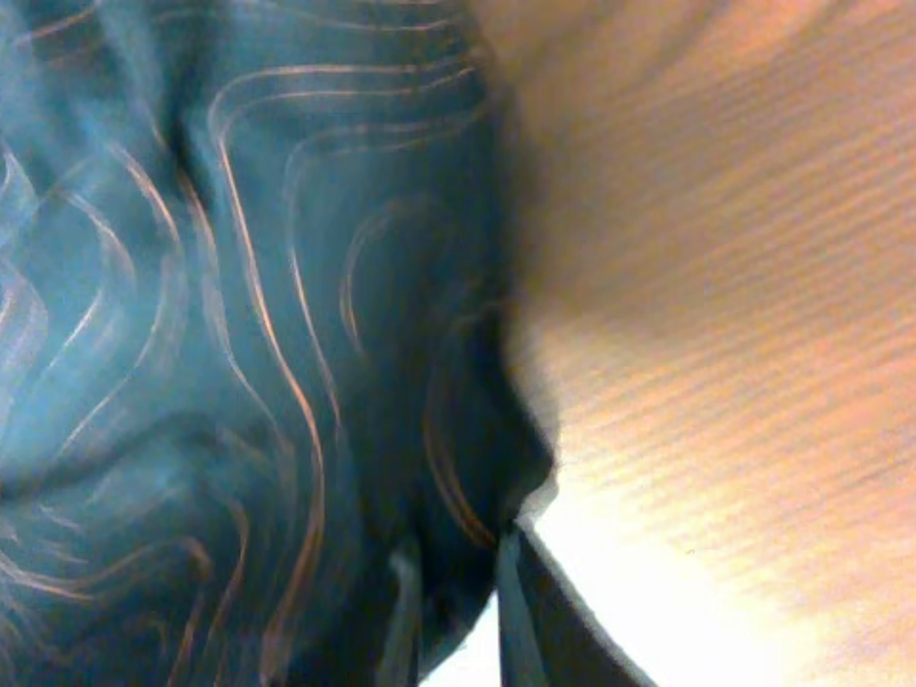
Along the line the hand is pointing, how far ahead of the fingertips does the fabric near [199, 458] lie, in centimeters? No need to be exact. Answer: 6 centimeters
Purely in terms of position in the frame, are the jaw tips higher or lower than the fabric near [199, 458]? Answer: lower
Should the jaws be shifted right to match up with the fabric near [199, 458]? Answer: no
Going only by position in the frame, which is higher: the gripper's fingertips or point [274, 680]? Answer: the gripper's fingertips
